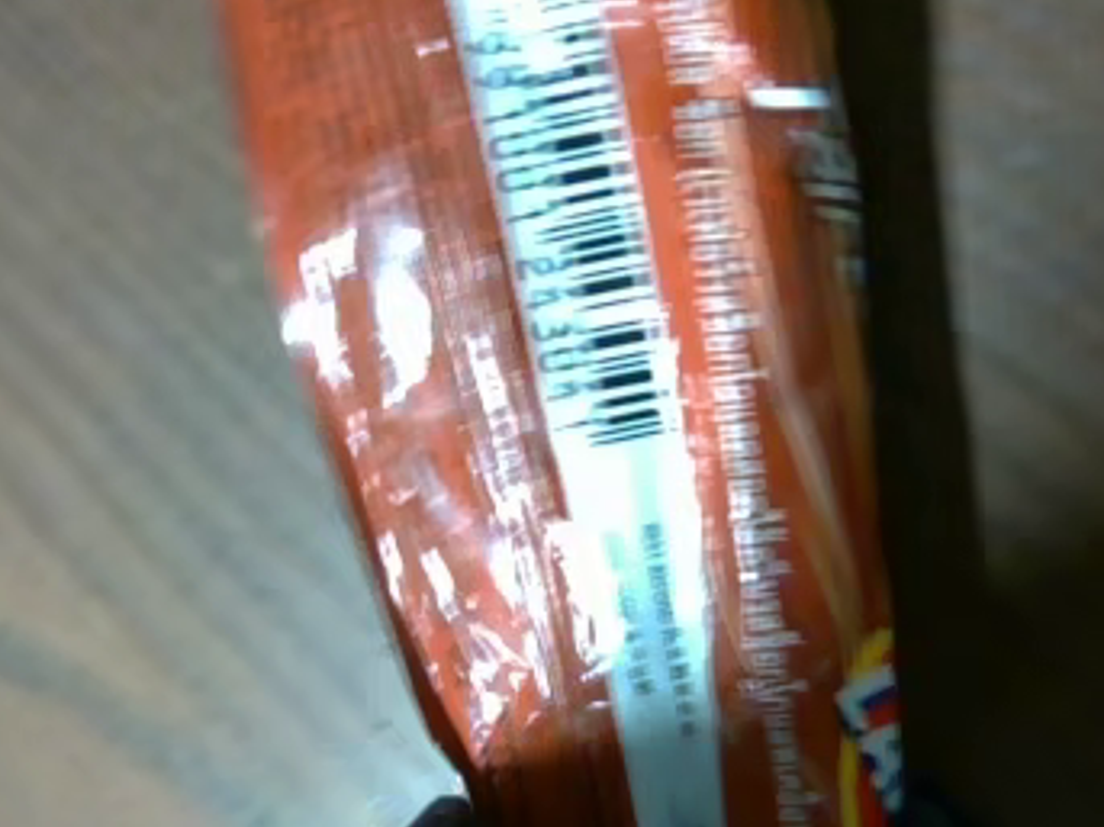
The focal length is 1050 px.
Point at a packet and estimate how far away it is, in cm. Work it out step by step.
Position in the image: (609, 500)
Endpoints: (359, 527), (871, 449)
Span in the image = √((871 − 359)² + (527 − 449)²) = 518 px
True span ≈ 4.1 cm
Depth = focal length × true span / span in the image = 1050 × 4.1 / 518 = 8.3 cm
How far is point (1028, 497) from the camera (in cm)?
8.4
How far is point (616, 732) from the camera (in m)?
0.08
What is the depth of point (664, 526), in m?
0.08
